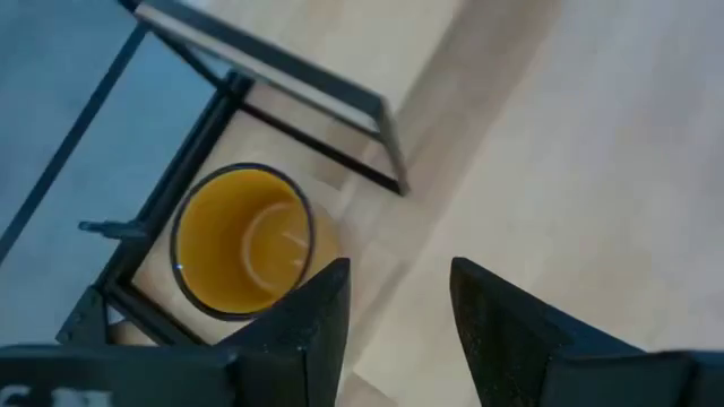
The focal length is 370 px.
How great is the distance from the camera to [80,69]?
4.387 feet

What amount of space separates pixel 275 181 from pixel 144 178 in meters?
1.055

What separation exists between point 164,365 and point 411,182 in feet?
1.042

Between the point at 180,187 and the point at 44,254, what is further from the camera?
the point at 44,254

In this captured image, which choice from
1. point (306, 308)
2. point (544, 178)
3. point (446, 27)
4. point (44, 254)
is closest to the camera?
point (306, 308)

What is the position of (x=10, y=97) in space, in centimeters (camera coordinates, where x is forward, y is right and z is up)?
(138.2, -135.1, 41.7)

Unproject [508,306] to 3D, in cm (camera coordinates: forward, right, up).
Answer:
(7.3, 2.9, -2.0)

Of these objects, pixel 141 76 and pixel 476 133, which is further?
pixel 141 76

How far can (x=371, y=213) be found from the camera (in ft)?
1.133

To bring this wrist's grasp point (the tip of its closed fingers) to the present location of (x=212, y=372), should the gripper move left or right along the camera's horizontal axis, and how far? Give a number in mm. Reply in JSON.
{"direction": "left", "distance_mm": 25}

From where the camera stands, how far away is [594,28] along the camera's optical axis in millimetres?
338

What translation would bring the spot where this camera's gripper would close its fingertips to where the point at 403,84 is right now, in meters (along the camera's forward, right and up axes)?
(0.093, 0.011, 0.087)

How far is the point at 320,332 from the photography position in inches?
2.58

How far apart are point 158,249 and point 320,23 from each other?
29.0cm

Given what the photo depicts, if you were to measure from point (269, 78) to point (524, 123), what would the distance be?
0.245m

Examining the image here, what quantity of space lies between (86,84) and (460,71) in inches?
58.75

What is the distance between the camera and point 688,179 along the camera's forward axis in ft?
0.984

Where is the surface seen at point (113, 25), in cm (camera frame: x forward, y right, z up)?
(134.9, -93.9, 67.8)

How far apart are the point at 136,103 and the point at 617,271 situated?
139.8 centimetres

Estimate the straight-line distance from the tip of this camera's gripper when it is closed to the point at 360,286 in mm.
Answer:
231

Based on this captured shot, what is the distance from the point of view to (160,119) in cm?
117.6

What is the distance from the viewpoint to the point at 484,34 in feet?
1.173

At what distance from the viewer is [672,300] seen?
286 millimetres

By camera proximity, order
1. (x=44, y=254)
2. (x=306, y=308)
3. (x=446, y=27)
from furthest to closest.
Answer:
(x=44, y=254) → (x=446, y=27) → (x=306, y=308)

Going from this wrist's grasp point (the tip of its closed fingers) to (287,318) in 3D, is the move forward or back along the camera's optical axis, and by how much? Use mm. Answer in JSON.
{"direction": "back", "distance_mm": 42}

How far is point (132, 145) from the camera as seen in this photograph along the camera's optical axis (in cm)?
117.7
